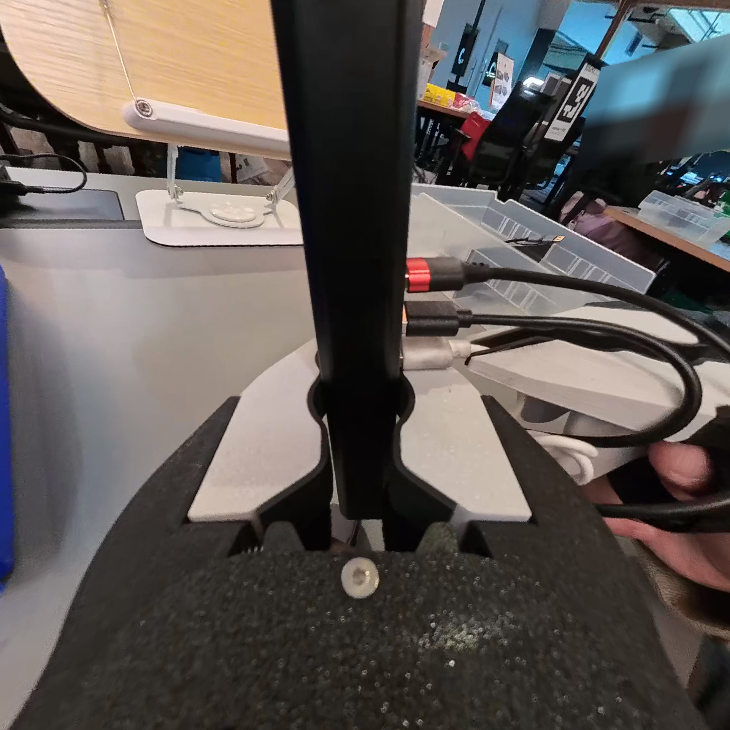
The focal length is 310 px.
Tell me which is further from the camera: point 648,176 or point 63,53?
point 648,176

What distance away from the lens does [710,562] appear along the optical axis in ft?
0.42

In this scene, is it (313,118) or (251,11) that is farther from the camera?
(251,11)

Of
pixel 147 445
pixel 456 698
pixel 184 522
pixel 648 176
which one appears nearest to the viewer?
pixel 456 698

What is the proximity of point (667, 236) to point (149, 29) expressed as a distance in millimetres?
1705

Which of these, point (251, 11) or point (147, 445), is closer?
point (147, 445)

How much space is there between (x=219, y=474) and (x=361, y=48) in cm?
8.4

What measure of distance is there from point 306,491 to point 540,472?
0.175 ft

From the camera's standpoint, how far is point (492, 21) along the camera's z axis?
4894mm

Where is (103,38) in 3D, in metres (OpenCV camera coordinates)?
(-0.211, -0.262, 0.246)

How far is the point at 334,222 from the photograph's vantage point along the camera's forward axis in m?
0.06

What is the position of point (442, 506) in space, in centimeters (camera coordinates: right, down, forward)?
(1.6, 3.0, 6.4)

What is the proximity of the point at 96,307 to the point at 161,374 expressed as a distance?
10.3 cm

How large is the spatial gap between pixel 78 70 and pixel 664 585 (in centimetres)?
53.9

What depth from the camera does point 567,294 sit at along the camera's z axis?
1.000ft

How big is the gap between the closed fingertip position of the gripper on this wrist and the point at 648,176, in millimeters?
2141

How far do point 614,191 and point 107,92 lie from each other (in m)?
2.11

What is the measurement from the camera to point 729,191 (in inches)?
70.74

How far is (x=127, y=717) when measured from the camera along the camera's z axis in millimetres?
37

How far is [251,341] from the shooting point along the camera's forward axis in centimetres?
28.4

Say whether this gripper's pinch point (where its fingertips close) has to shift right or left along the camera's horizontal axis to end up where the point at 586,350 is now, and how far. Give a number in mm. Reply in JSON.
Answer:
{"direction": "right", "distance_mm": 72}

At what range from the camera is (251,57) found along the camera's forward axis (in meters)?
0.30

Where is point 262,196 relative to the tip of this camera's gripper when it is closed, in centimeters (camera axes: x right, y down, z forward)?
(-17.8, -28.4, 39.2)

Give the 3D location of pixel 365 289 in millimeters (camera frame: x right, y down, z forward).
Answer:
(0, -18, 74)

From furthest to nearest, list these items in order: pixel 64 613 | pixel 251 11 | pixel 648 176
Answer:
pixel 648 176
pixel 251 11
pixel 64 613

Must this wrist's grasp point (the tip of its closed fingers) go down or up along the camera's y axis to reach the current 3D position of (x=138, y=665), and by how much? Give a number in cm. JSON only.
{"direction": "down", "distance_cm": 5.0}

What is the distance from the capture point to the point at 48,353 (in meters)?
0.23
